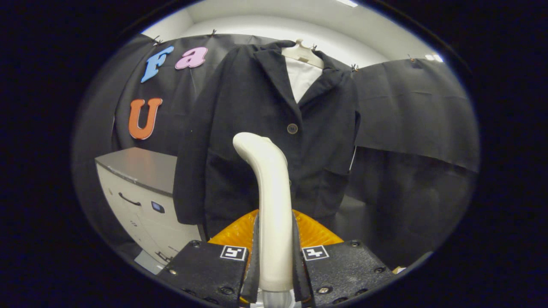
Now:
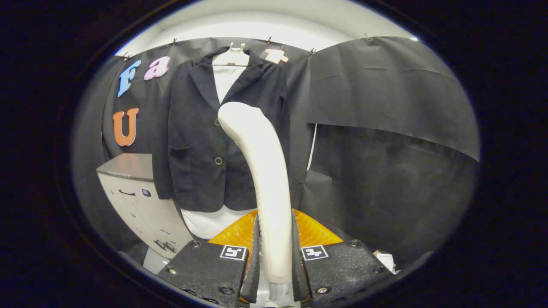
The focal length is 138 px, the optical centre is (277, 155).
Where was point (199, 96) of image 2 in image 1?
[270, 89]
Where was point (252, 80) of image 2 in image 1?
[334, 85]
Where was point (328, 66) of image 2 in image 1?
[374, 85]
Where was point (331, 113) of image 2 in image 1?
[379, 136]
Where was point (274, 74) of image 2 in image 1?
[348, 85]
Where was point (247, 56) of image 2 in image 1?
[317, 58]
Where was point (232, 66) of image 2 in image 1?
[305, 62]
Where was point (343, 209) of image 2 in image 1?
[374, 235]
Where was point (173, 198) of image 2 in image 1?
[201, 224]
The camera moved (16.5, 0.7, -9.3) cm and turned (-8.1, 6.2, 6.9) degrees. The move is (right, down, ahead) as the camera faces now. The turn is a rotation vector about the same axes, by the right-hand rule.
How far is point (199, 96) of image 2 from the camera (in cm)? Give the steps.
Match in image 1: (270, 89)
Lens distortion: too large to triangulate
Depth ≈ 32.2 cm
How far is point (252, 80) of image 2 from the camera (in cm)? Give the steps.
Match in image 1: (334, 85)
Lens distortion: too large to triangulate
Depth ≈ 36.4 cm
